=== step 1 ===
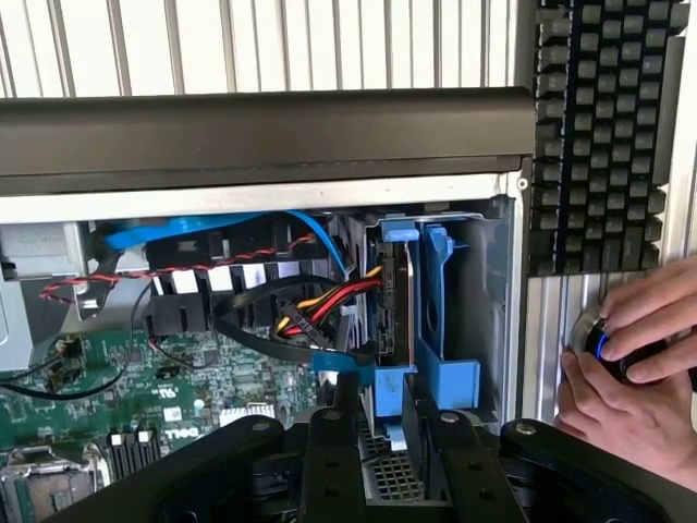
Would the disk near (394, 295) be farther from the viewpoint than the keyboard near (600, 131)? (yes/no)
No
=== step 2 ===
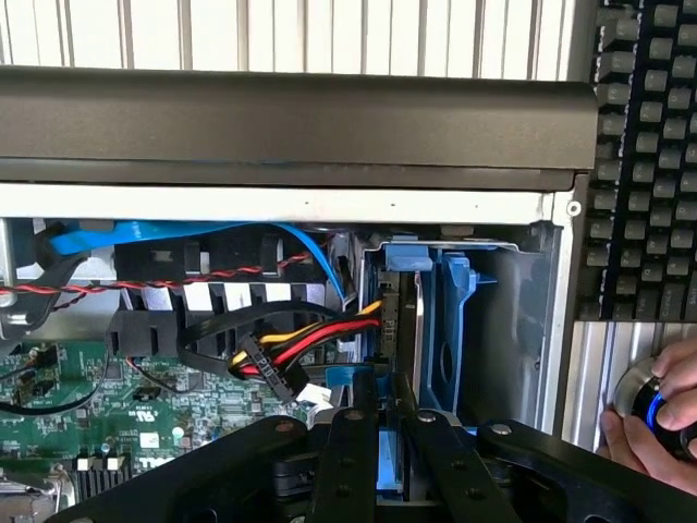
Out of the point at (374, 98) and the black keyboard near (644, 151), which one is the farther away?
The black keyboard near (644, 151)
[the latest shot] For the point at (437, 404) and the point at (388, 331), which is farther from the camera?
The point at (437, 404)
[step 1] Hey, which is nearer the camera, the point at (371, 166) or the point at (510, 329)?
The point at (371, 166)
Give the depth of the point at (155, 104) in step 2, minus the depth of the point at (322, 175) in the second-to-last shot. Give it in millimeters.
-47mm
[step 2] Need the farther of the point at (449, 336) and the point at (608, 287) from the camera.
The point at (608, 287)
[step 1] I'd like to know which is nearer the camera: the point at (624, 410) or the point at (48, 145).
The point at (48, 145)
